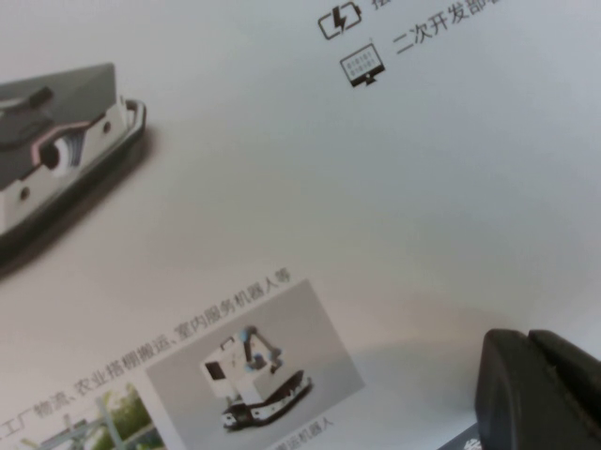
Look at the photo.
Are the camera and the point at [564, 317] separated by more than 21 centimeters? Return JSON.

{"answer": false}

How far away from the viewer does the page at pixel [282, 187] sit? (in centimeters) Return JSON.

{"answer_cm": 12.2}

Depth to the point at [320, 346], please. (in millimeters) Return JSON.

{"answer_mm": 121}

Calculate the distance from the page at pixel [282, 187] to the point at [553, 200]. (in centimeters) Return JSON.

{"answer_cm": 6.1}

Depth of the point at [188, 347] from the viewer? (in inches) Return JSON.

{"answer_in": 4.6}

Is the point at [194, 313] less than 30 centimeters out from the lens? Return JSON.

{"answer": true}

